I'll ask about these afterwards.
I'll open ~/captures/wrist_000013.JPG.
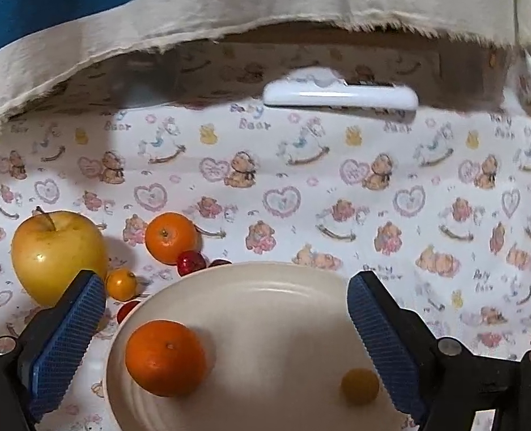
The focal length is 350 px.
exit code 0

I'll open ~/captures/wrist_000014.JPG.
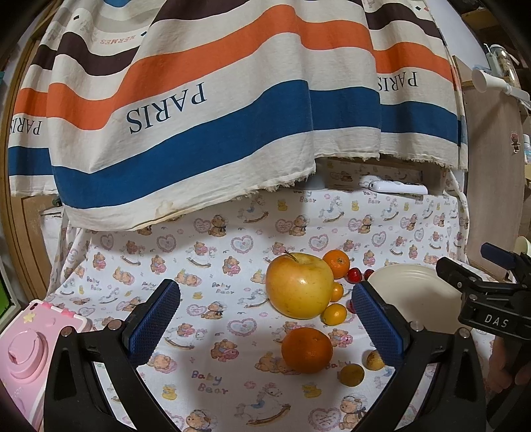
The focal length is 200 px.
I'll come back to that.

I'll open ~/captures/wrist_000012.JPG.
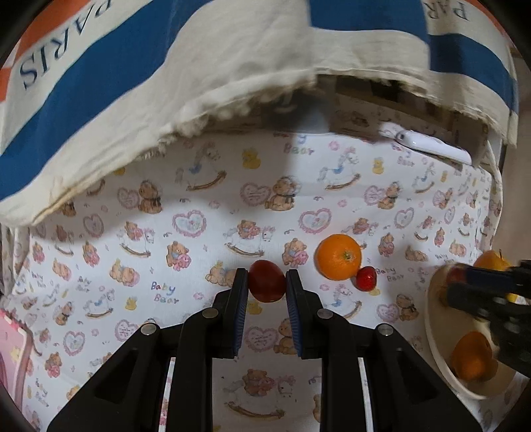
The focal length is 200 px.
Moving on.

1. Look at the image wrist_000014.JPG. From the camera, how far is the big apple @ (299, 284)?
The depth at the big apple @ (299, 284) is 21.8 centimetres.
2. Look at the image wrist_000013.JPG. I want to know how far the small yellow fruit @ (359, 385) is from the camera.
The estimated depth of the small yellow fruit @ (359, 385) from the camera is 18.7 centimetres.
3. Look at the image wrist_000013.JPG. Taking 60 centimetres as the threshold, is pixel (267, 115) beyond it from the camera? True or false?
False.
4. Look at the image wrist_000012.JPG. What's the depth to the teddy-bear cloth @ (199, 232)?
The distance between the lens and the teddy-bear cloth @ (199, 232) is 20.6 centimetres.
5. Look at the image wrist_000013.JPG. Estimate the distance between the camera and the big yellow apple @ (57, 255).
The depth at the big yellow apple @ (57, 255) is 23.2 centimetres.
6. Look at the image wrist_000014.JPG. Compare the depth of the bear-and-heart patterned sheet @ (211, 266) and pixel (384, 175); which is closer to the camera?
Looking at the bear-and-heart patterned sheet @ (211, 266) and pixel (384, 175), what sits nearer the lens is the bear-and-heart patterned sheet @ (211, 266).
